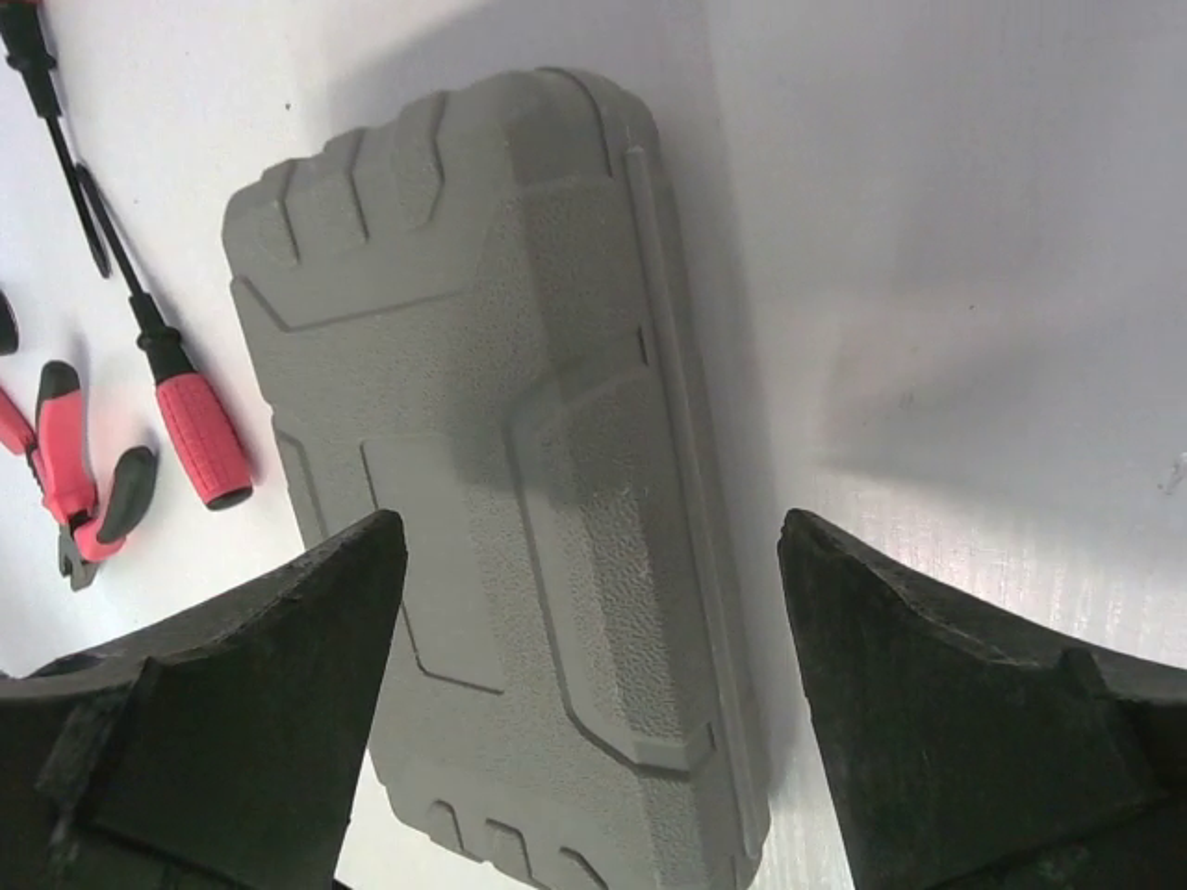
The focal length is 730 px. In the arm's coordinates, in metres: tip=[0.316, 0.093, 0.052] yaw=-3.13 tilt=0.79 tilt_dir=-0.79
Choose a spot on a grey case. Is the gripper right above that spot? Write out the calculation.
Grey case: at (501, 464)
Spot straight below the gripper: (590, 526)
Offset right in the image ≈ -0.022 m
Offset up in the image ≈ 0.009 m
Image right, in the arm's axes = (cos(yaw), sin(yaw)) = (cos(-3.13), sin(-3.13)) = (-1.000, -0.012)
Image up, in the arm's axes = (-sin(yaw), cos(yaw)) = (0.012, -1.000)
Move = offset right × image right + offset up × image up = -0.022 × (-1.000, -0.012) + 0.009 × (0.012, -1.000) = (0.022, -0.009) m
Goal = tip + move = (0.316, 0.093) + (0.022, -0.009) = (0.338, 0.084) m
Length of the move = √(0.022² + (-0.009)²) = 0.024 m
Lined up (within 0.02 m)? 0.024 ≥ 0.02, so no
